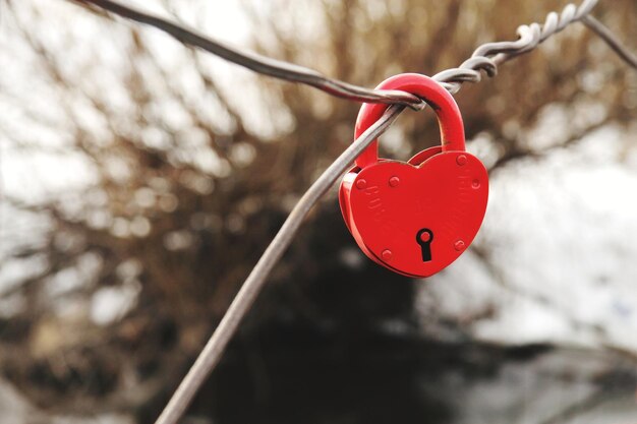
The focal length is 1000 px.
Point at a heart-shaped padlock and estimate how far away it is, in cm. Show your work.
Position in the image: (416, 191)
Edge pixels: (406, 275), (428, 77)
Apparent size = sqrt((428 - 406)^2 + (275 - 77)^2) = 199 px
Real size ≈ 7.6 cm
Distance = focal length * real size / apparent size = 1000 * 7.6 / 199 = 38.2 cm
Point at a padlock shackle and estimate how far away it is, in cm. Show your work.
Position in the image: (428, 97)
Edge pixels: (356, 122), (457, 106)
Apparent size = sqrt((457 - 356)^2 + (122 - 106)^2) = 102 px
Real size ≈ 3.7 cm
Distance = focal length * real size / apparent size = 1000 * 3.7 / 102 = 36.3 cm
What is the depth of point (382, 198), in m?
0.376
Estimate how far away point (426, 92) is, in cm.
35.3
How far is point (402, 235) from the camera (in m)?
0.379
